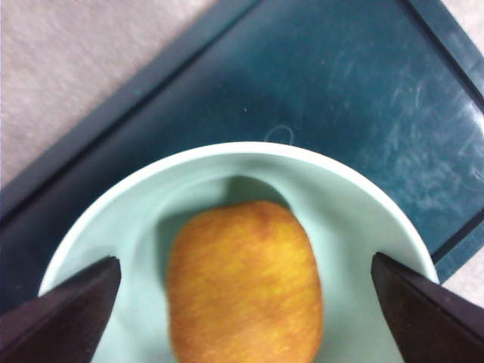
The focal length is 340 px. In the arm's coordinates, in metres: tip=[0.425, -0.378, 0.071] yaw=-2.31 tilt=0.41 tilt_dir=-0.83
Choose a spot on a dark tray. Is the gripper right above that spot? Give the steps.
Dark tray: pixel (370, 83)
Spot straight below the gripper: (250, 264)
Gap right in the picture: about 0.059 m
Gap up in the picture: about 0.077 m
Picture right, in the arm's axes = (cos(yaw), sin(yaw)) = (cos(-2.31), sin(-2.31)) = (-0.674, -0.739)
Picture up, in the arm's axes = (-sin(yaw), cos(yaw)) = (0.739, -0.674)
Move = gap right * picture right + gap up * picture up = 0.059 * (-0.674, -0.739) + 0.077 * (0.739, -0.674) = (0.017, -0.095) m
New position = tip + move = (0.425, -0.378) + (0.017, -0.095) = (0.442, -0.473) m
Distance to move = sqrt(0.017^2 + (-0.095)^2) = 0.097 m
Lined up (within 0.02 m)? 0.097 >= 0.02, so no
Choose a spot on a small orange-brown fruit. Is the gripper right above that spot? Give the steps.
Small orange-brown fruit: pixel (244, 286)
Spot straight below the gripper: (250, 264)
Gap right in the picture: about -0.002 m
Gap up in the picture: about -0.005 m
Picture right, in the arm's axes = (cos(yaw), sin(yaw)) = (cos(-2.31), sin(-2.31)) = (-0.674, -0.739)
Picture up, in the arm's axes = (-sin(yaw), cos(yaw)) = (0.739, -0.674)
Move = gap right * picture right + gap up * picture up = -0.002 * (-0.674, -0.739) + (-0.005) * (0.739, -0.674) = (-0.002, 0.005) m
New position = tip + move = (0.425, -0.378) + (-0.002, 0.005) = (0.423, -0.373) m
Distance to move = sqrt((-0.002)^2 + 0.005^2) = 0.005 m
Lined up (within 0.02 m)? 0.005 < 0.02, so yes
